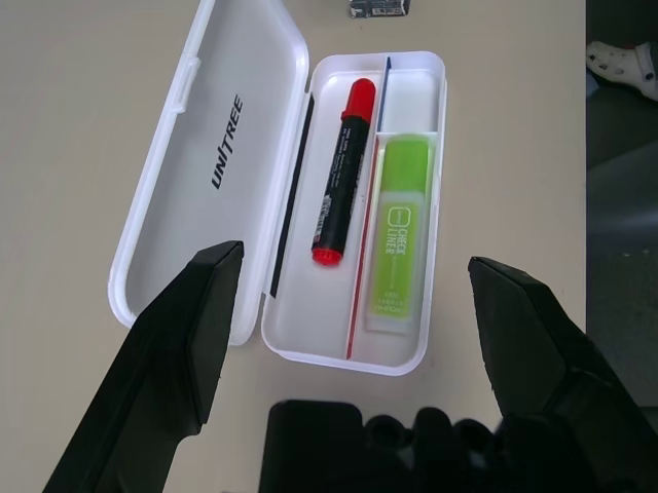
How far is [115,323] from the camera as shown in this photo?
9.87 inches

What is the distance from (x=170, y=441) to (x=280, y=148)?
0.196m

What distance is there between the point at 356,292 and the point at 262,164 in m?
0.092

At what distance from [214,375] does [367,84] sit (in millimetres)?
218

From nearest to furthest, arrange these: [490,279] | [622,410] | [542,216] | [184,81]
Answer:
[622,410] < [490,279] < [184,81] < [542,216]

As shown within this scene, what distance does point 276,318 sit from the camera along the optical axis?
22.7cm

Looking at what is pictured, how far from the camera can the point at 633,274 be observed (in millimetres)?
838

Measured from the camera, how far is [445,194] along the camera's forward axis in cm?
23.7

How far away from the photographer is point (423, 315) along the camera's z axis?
0.694 ft

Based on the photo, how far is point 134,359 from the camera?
76 mm

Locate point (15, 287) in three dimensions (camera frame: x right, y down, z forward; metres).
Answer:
(-0.216, 0.027, 0.278)

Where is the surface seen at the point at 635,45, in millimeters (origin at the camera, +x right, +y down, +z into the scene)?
(781, -516, 1026)

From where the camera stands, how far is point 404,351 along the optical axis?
20.8cm

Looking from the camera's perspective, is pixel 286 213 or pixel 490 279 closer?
pixel 490 279

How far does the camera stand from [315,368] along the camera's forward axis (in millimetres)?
214

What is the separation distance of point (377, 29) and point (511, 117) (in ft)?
0.395

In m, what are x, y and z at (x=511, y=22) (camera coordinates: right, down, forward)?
(0.121, -0.150, 0.267)

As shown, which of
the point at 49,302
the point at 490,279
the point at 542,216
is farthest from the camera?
the point at 49,302

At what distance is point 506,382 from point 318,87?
0.764ft

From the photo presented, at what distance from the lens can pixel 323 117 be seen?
0.268 m

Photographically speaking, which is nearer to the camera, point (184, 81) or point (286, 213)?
point (184, 81)

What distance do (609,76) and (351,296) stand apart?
1.141m
